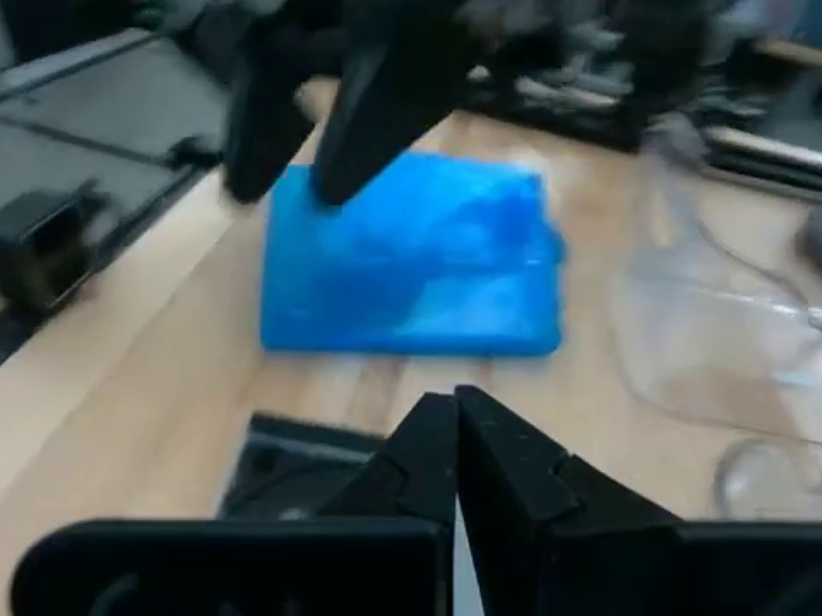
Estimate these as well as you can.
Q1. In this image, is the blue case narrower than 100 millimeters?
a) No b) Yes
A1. a)

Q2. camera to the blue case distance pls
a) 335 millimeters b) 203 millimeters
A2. a)

